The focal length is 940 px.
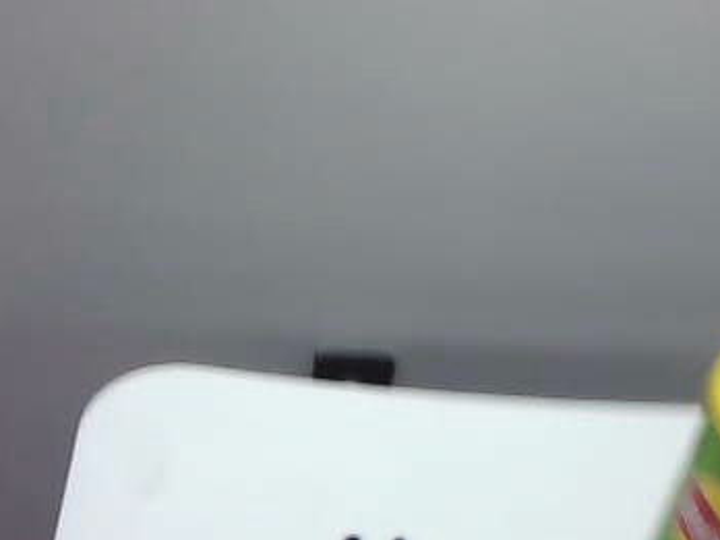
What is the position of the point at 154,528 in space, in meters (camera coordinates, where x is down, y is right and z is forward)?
(0.124, -0.098, 0.480)

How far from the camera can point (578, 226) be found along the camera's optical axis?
932mm

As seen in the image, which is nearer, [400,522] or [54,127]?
[400,522]

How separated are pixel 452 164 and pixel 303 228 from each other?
157 mm

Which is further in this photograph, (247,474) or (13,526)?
(13,526)

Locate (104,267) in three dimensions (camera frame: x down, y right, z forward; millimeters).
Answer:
(-3, -241, 929)

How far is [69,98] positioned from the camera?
0.822 metres

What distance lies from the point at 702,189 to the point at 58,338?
2.156 feet

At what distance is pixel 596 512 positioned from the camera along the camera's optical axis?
1.700ft

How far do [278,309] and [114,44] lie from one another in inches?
12.26

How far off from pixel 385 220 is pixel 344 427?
1.293 feet

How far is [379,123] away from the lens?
0.852 meters

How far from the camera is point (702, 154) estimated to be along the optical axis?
0.889 metres

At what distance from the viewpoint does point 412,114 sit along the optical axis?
84.8cm

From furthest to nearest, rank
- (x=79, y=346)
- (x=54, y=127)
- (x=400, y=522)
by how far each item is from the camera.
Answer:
(x=79, y=346), (x=54, y=127), (x=400, y=522)

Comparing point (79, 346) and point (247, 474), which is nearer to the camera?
point (247, 474)

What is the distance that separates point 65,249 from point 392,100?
0.337 m

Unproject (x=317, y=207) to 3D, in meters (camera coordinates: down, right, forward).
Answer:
(-0.059, -0.040, 0.903)

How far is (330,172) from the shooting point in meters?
0.882

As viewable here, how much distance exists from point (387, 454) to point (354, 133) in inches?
15.53

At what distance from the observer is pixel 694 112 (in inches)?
33.91

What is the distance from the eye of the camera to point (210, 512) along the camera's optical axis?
491mm

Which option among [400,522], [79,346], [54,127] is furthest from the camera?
[79,346]
